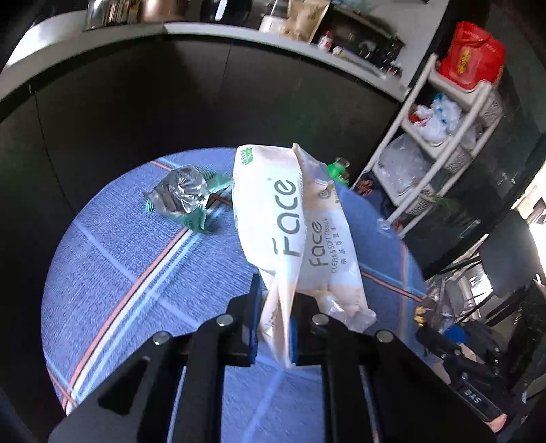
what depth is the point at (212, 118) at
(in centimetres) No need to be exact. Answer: About 88 centimetres.
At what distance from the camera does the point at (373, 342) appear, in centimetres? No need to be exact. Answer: About 6 centimetres.
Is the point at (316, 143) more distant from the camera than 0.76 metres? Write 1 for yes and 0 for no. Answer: 1
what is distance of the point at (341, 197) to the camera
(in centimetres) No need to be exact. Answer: About 36 centimetres.
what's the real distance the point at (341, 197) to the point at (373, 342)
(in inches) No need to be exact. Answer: About 13 inches.
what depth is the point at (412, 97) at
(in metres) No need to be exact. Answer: About 0.64 metres.
